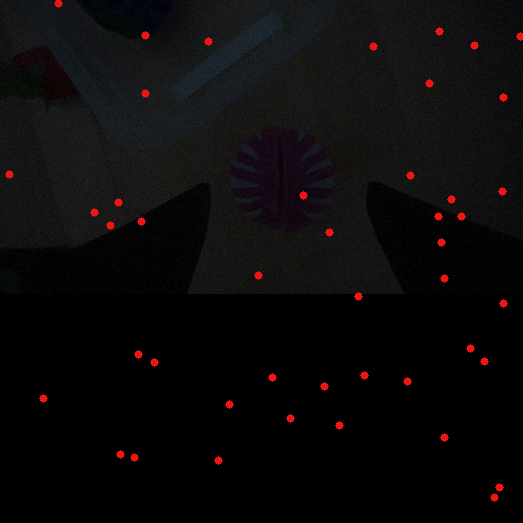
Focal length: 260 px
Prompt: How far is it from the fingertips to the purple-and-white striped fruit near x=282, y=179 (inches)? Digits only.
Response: 0.5

